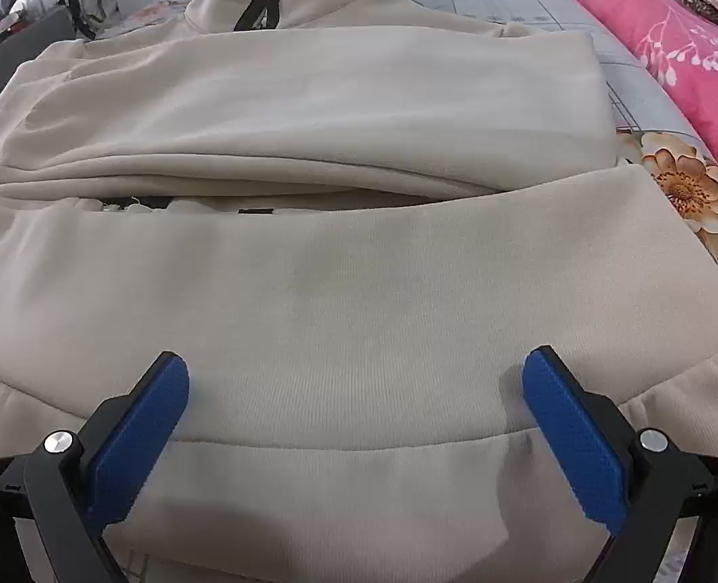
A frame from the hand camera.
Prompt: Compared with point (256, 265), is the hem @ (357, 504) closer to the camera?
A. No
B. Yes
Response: B

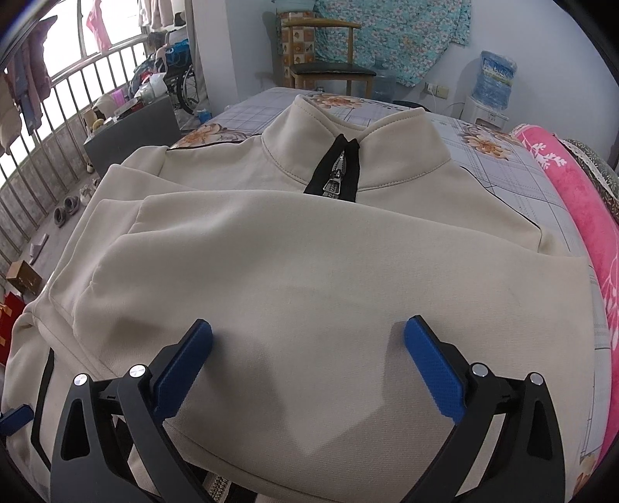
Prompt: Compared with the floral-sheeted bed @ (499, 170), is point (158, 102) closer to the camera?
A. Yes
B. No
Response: B

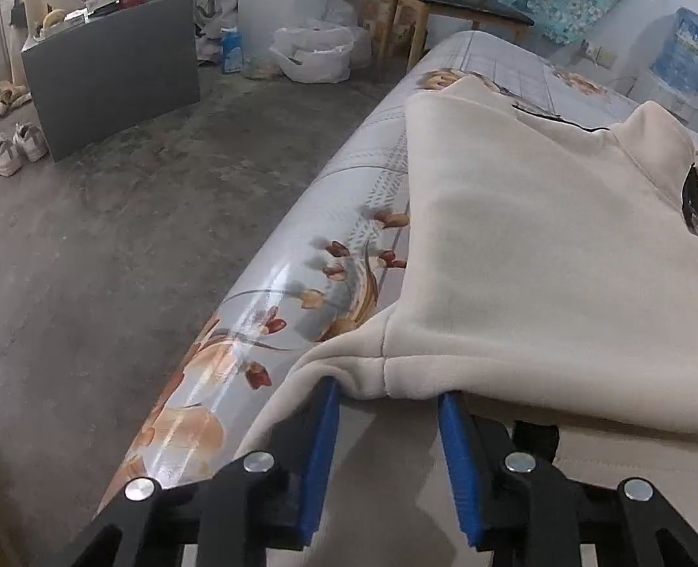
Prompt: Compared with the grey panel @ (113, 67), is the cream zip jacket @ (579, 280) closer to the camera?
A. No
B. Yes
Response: B

